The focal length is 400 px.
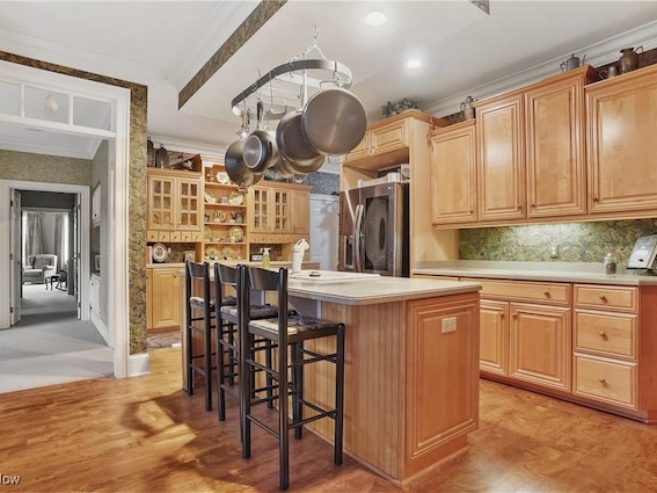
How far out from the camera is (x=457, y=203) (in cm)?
388

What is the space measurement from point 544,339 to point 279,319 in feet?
6.83

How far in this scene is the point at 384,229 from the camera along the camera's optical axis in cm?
410

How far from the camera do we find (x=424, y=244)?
4.01 meters

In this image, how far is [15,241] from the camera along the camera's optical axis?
5.97 m

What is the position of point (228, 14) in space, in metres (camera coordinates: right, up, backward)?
(-0.66, 1.54, -2.67)

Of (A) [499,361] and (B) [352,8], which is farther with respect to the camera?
(A) [499,361]

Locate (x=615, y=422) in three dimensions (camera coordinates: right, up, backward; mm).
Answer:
(1793, -1099, -2524)

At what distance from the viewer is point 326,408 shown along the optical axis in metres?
2.30

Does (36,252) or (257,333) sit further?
(36,252)

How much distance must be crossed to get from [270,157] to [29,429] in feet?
7.38

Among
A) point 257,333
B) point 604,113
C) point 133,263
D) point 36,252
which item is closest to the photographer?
point 257,333

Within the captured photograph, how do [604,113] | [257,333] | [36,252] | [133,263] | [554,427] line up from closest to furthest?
[257,333]
[554,427]
[604,113]
[133,263]
[36,252]

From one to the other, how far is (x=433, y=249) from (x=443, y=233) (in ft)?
0.75

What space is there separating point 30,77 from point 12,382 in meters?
2.45

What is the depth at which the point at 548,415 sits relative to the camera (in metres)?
2.62

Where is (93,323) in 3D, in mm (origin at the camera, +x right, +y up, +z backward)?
(-3502, -1137, -5985)

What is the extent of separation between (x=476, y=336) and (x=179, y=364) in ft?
9.30

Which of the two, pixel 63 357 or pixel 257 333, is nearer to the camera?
pixel 257 333

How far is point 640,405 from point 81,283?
6957mm

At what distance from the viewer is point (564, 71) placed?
324 centimetres

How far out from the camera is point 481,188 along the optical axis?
3690 millimetres

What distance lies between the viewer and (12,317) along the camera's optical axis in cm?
572
